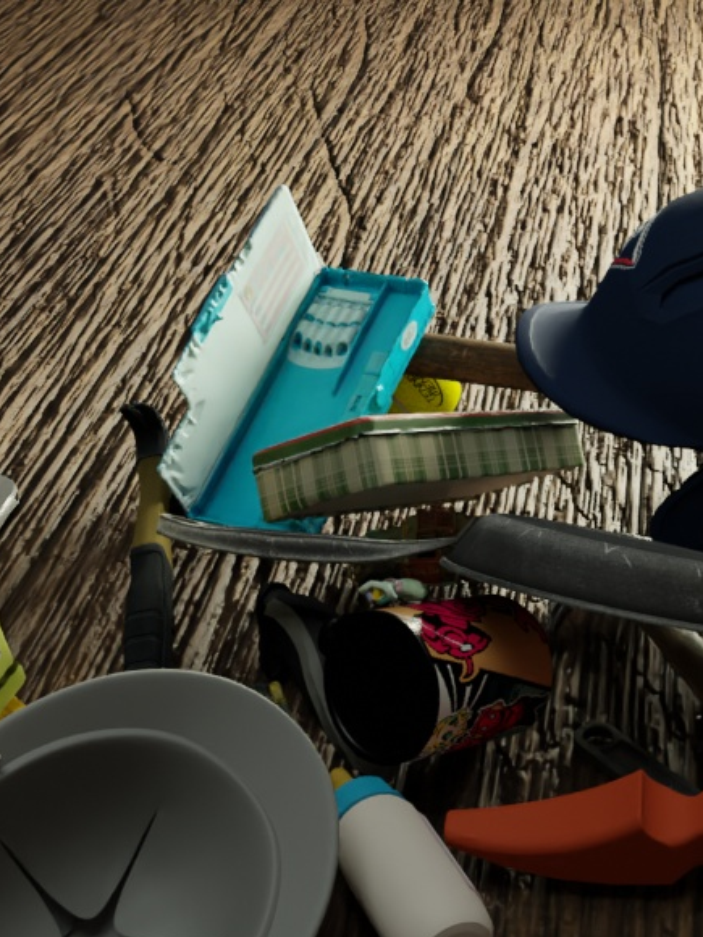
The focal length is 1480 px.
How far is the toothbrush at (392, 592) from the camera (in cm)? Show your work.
Edge pixels: (356, 594), (426, 588)
Actual span across the view ≈ 4.2 cm
Apparent span = √((426 − 356)² + (594 − 588)²) = 70 px
Depth = focal length × actual span ÷ apparent span = 1480 × 4.2 ÷ 70 = 88.8 cm
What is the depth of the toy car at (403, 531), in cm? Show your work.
Edge pixels: (353, 574), (454, 574)
Actual span across the view ≈ 6.6 cm
Apparent span = 454 − 353 = 101 px
Depth = focal length × actual span ÷ apparent span = 1480 × 6.6 ÷ 101 = 96.7 cm
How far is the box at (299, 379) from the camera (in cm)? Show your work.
Edge pixels: (341, 268), (200, 521)
Actual span across the view ≈ 19.4 cm
Apparent span = √((341 − 200)² + (521 − 268)²) = 290 px
Depth = focal length × actual span ÷ apparent span = 1480 × 19.4 ÷ 290 = 99.0 cm
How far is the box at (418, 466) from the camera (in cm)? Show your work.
Edge pixels: (254, 479), (580, 436)
Actual span across the view ≈ 21.1 cm
Apparent span = √((580 − 254)² + (479 − 436)²) = 329 px
Depth = focal length × actual span ÷ apparent span = 1480 × 21.1 ÷ 329 = 94.9 cm
